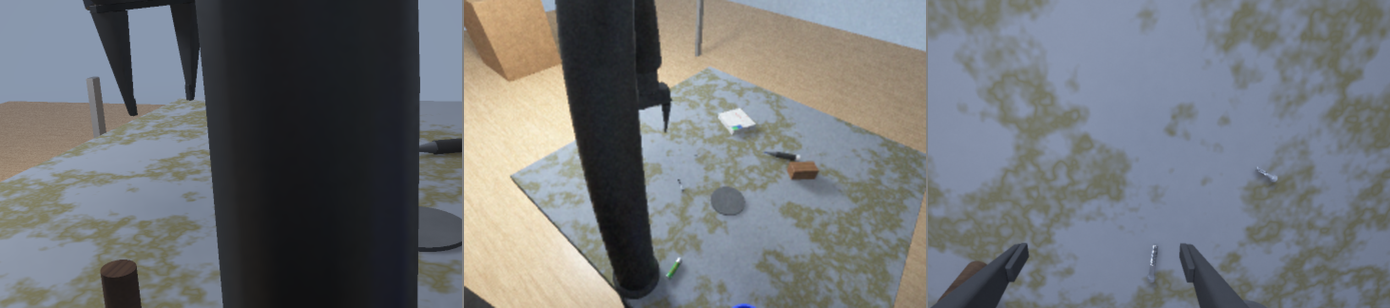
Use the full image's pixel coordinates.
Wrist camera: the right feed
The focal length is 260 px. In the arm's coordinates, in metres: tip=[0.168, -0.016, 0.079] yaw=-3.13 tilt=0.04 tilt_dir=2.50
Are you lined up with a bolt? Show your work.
Bolt: pixel (1152, 265)
Spot straight below the gripper: (1112, 164)
Offset right in the picture ≈ 0.035 m
Offset up in the picture ≈ -0.093 m
Picture right, in the arm's axes = (cos(yaw), sin(yaw)) = (cos(-3.13), sin(-3.13)) = (-1.000, -0.012)
Picture up, in the arm's axes = (-sin(yaw), cos(yaw)) = (0.012, -1.000)
Move = offset right × picture right + offset up × picture up = 0.035 × (-1.000, -0.012) + (-0.093) × (0.012, -1.000) = (-0.036, 0.093) m
New position = tip + move = (0.168, -0.016) + (-0.036, 0.093) = (0.132, 0.077) m
Length of the move = √((-0.036)² + 0.093²) = 0.100 m
Lined up (within 0.02 m)? 0.100 ≥ 0.02, so no
